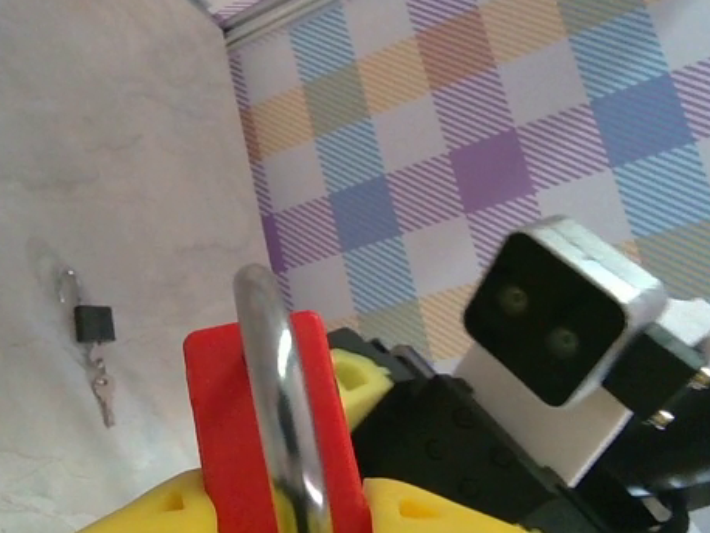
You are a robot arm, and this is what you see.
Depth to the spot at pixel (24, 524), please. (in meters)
0.356
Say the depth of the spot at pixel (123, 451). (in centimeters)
45.6
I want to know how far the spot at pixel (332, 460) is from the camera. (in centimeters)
8.2
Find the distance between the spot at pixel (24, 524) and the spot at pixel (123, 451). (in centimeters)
10.5
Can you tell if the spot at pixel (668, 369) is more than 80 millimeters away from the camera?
yes
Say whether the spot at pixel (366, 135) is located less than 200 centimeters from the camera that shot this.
yes
